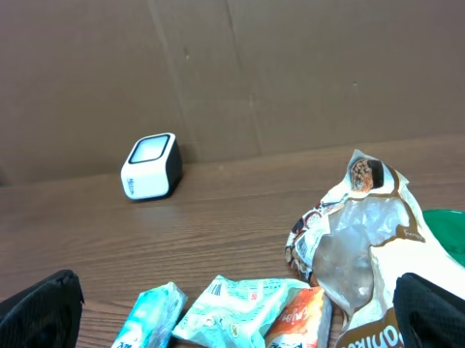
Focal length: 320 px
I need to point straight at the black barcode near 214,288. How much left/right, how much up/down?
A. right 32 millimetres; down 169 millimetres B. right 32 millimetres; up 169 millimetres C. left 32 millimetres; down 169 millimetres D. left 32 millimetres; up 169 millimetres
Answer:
C.
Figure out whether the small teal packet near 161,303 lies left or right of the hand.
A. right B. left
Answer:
B.
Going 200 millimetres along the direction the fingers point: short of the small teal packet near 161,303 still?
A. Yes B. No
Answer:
B.
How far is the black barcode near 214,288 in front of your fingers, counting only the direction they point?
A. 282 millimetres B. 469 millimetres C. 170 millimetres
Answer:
C.
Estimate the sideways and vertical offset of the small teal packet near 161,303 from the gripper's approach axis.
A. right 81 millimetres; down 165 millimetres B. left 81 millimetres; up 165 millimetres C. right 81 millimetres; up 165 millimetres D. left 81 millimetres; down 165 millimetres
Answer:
D.
